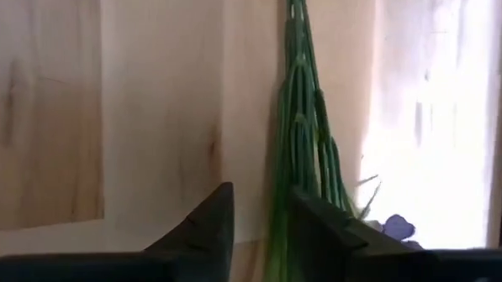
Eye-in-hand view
Check the distance from my fingertips to the purple blossom at x=397, y=226. Tell me briefly.
approx 11.5 cm
